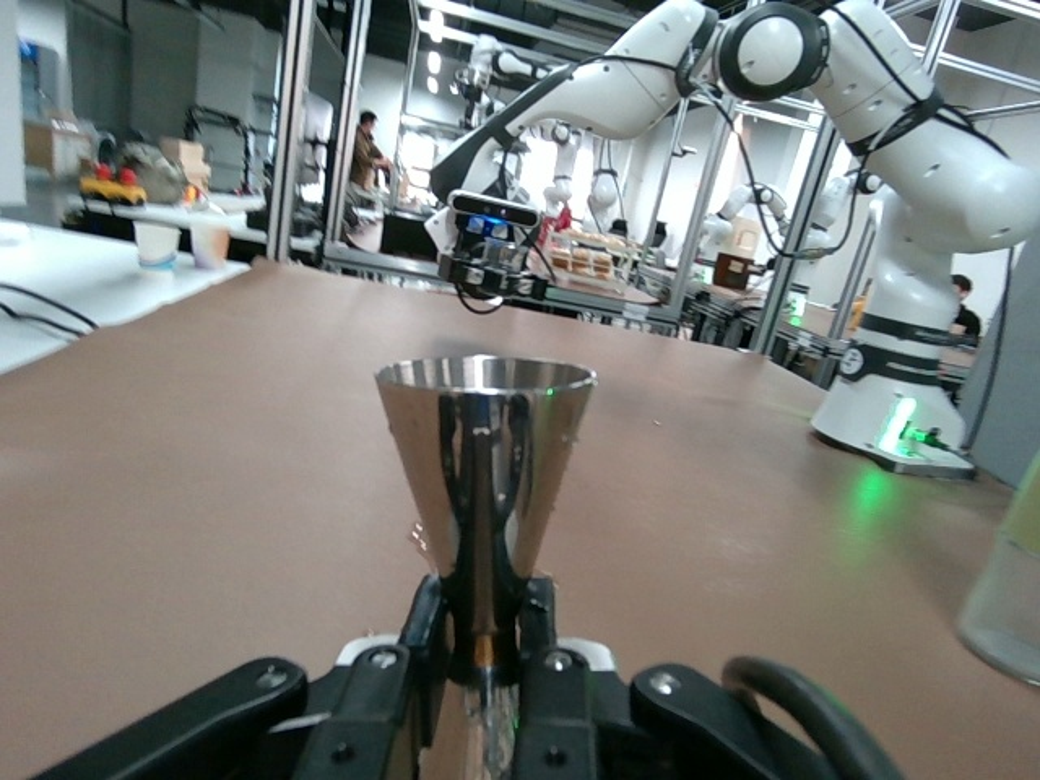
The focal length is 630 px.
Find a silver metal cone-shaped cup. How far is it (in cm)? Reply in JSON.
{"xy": [481, 426], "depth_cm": 11.6}
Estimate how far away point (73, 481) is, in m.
0.41
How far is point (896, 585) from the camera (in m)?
0.52
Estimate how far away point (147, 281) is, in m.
1.01
